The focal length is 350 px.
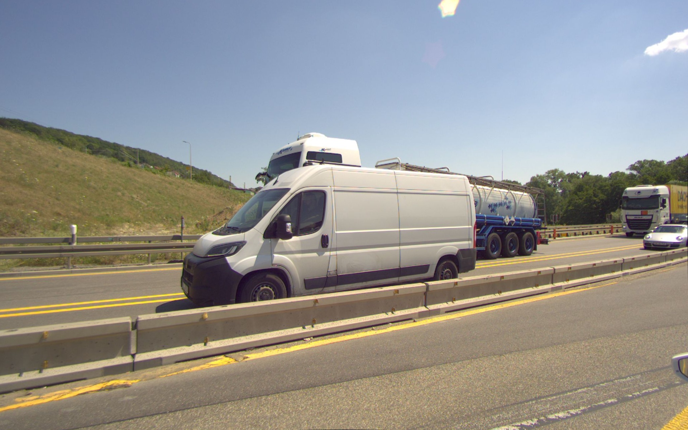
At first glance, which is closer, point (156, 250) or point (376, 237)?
point (376, 237)

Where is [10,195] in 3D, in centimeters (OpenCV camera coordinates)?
(-1553, -98, 1628)

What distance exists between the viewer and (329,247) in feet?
19.4

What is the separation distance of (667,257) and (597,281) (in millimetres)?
6909

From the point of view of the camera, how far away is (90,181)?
27.8 metres

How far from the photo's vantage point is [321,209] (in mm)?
5894

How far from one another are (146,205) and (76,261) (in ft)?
74.5

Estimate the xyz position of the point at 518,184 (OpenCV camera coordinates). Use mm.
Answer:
(7487, -1402, 15387)

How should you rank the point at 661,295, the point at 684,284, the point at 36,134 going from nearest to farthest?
the point at 661,295 → the point at 684,284 → the point at 36,134

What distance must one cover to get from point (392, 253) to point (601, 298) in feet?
13.5

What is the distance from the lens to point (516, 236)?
15231mm

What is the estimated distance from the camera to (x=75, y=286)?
7434 mm

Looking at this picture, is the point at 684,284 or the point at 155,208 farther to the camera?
the point at 155,208

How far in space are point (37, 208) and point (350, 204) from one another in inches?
715

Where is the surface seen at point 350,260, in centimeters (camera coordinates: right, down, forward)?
(7, 71, 609)

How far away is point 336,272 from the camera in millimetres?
5949

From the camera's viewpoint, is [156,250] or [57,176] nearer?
[156,250]

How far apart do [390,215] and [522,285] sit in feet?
10.4

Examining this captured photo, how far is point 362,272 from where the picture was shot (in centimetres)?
621

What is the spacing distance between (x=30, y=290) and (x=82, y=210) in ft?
52.5

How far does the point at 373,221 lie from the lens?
6414 mm

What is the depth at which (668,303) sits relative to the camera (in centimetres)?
639

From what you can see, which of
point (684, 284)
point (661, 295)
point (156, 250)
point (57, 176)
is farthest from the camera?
point (57, 176)
